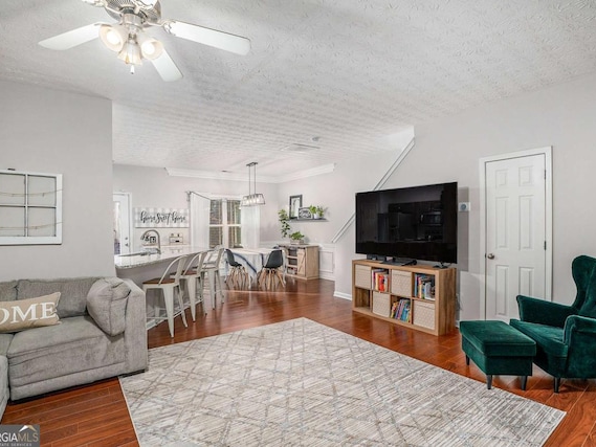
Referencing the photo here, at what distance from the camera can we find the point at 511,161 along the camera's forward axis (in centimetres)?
355

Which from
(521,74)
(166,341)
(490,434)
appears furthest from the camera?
(166,341)

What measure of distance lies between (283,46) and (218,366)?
2775 mm

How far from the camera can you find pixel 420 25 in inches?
86.8

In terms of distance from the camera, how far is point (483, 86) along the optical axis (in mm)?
3239

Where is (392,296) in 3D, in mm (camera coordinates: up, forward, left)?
(-996, 4439, -1284)

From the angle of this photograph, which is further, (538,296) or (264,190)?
(264,190)

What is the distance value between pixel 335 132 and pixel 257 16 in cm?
286

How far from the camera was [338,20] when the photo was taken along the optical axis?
2153 mm

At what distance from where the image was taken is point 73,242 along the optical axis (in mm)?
3380

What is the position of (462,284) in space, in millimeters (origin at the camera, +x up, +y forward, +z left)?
(-745, 3983, -2020)

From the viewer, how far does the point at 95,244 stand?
3.48 meters

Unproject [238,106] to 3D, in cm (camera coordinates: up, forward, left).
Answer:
(133, 374, 67)

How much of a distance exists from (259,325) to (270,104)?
2.71 meters

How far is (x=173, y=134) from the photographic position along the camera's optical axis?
15.8 feet

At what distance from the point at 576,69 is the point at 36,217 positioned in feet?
17.0

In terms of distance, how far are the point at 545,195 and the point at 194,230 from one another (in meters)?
6.78

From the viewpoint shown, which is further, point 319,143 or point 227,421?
point 319,143

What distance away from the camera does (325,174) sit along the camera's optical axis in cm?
770

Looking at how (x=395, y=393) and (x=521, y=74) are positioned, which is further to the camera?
(x=521, y=74)

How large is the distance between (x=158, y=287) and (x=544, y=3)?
432 centimetres

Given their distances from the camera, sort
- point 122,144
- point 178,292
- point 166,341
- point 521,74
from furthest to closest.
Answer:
point 122,144, point 178,292, point 166,341, point 521,74

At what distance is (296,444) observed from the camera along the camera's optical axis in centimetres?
195
